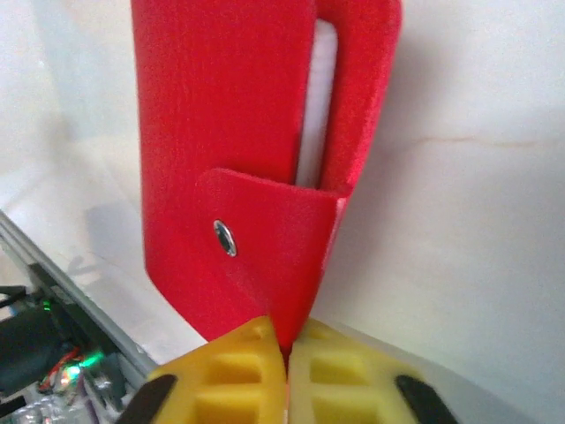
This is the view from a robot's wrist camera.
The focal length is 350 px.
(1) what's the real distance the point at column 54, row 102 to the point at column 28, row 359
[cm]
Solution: Looks like 22.3 cm.
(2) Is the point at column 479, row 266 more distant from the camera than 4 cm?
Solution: Yes.
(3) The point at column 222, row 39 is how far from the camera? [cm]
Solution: Looks like 7.4 cm.
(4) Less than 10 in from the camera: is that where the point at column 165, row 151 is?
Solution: Yes.
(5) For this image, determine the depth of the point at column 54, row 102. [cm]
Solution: It's 18.8 cm away.
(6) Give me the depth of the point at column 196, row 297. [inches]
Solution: I'd say 4.7 in.
